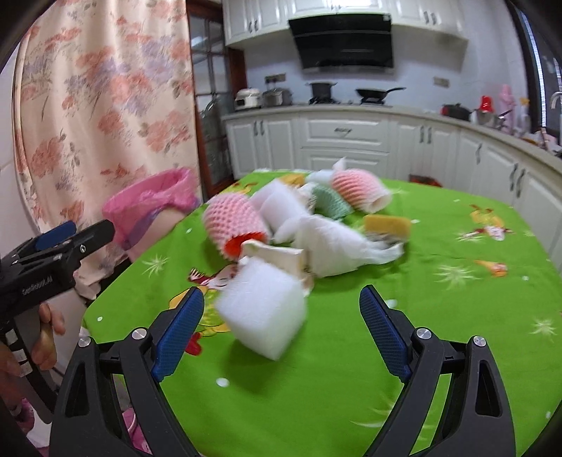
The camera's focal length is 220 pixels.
From the camera, the yellow sponge near (386, 225) is more distant than the white foam block near (262, 315) by 0.106 meters.
The nearer to the camera, of the spot at (160, 307) and the green tablecloth near (439, 316), is the green tablecloth near (439, 316).
Weighing the spot at (317, 102) against the spot at (357, 118) for camera distance, the nearer is the spot at (357, 118).
The actual distance between the green tablecloth near (439, 316) and the spot at (135, 217) is close to 0.497 meters.
Between the spot at (135, 217) and the spot at (370, 68), the lens is nearest to the spot at (135, 217).
The estimated distance from the spot at (160, 307) to the yellow sponge near (386, 225) is 0.307 meters.
Behind the spot at (321, 396), at a greater camera distance, sits the spot at (308, 306), by 0.084 meters.
